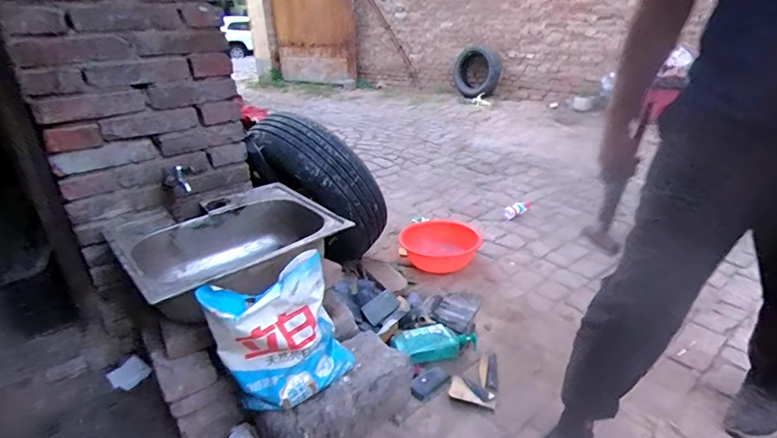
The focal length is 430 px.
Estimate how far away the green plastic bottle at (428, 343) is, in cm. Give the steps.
Opposite edges: (394, 348), (474, 332)
Physical size ≈ 27.3 cm
Apparent size = √((474 − 394)² + (348 − 332)²) = 82 px
Distance = focal length × physical size / apparent size = 430 × 27.3 / 82 = 143.2 cm
